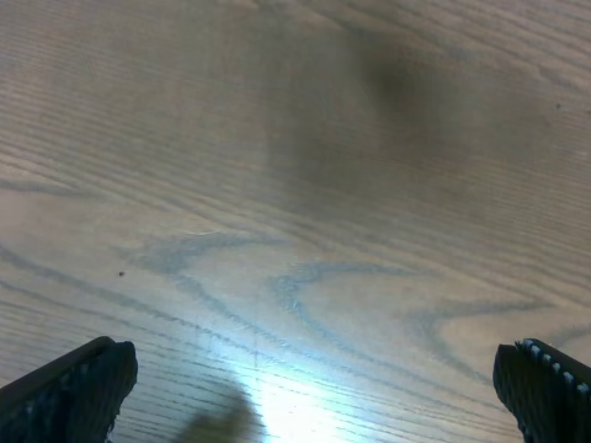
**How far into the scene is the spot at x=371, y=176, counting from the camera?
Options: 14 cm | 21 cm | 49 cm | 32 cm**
32 cm

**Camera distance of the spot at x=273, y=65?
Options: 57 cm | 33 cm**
33 cm

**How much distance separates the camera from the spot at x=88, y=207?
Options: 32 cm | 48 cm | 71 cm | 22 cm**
32 cm

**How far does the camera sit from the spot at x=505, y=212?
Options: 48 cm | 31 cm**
31 cm

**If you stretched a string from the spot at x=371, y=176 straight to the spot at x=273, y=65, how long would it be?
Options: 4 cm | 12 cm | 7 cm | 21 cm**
12 cm

